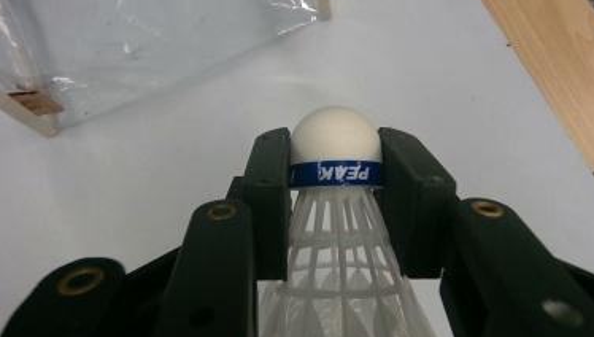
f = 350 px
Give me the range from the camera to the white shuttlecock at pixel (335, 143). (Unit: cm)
10.4

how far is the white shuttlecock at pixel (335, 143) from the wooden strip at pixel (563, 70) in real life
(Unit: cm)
29.6

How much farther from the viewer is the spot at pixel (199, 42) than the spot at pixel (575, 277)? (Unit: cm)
21.7

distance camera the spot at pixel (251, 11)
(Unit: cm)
28.6

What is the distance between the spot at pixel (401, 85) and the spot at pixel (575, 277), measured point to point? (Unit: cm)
22.6

